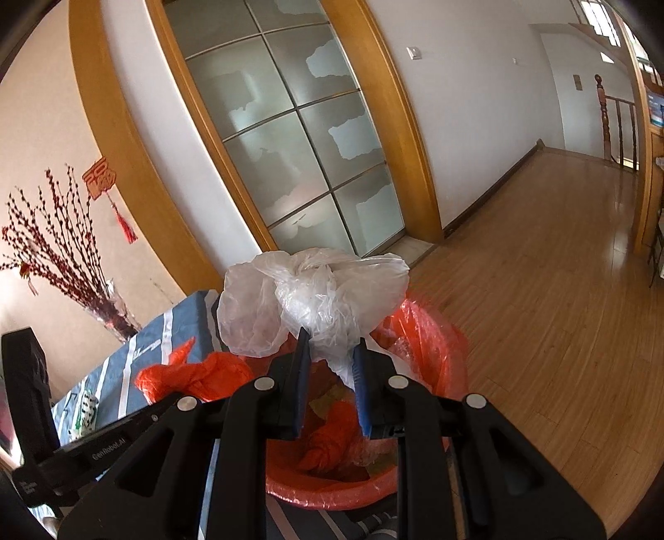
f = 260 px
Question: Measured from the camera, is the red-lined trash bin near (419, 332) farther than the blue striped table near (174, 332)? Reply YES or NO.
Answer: NO

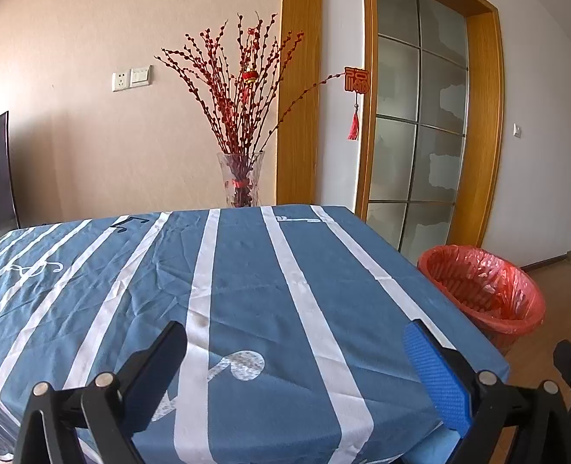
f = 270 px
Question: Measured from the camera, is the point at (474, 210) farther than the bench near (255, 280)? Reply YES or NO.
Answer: YES

